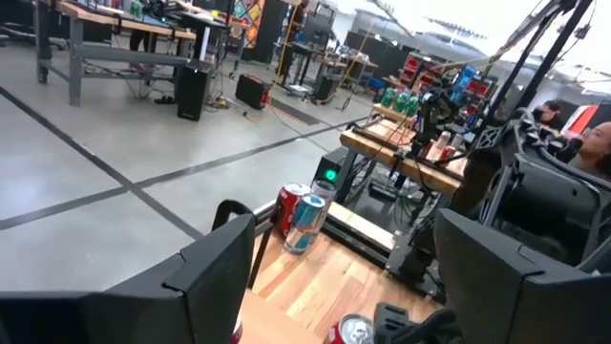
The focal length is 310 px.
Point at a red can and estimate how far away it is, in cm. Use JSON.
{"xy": [293, 190], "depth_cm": 70.4}
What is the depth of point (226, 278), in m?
0.08
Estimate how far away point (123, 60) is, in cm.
324.3
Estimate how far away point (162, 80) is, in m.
4.00
